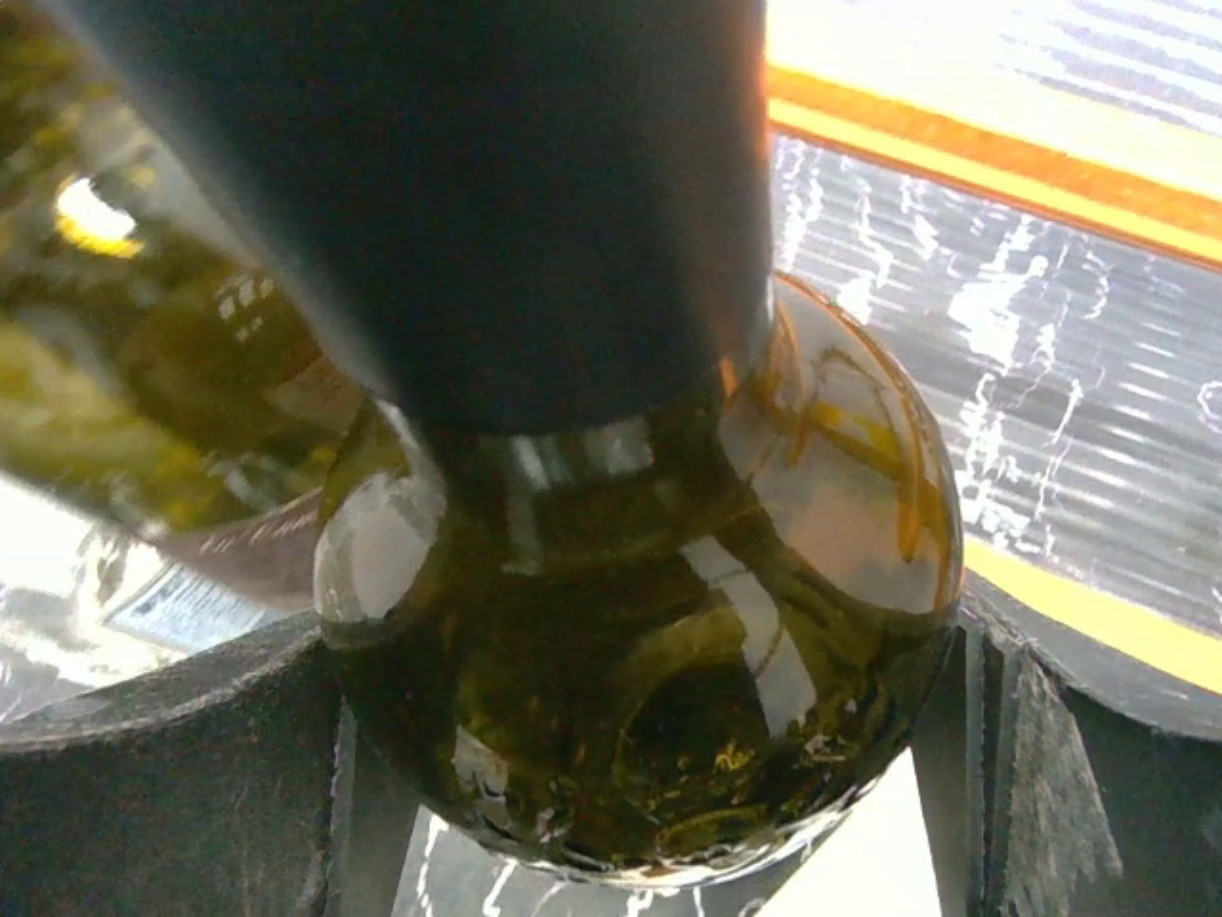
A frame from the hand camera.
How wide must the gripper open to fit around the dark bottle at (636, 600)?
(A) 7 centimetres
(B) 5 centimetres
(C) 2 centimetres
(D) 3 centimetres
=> (A) 7 centimetres
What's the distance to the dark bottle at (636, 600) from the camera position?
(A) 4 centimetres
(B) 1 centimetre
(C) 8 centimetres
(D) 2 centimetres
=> (C) 8 centimetres
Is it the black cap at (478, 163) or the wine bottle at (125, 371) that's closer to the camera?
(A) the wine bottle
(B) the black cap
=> (B) the black cap
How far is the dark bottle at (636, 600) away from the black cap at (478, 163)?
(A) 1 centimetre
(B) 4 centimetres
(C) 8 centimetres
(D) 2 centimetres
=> (B) 4 centimetres
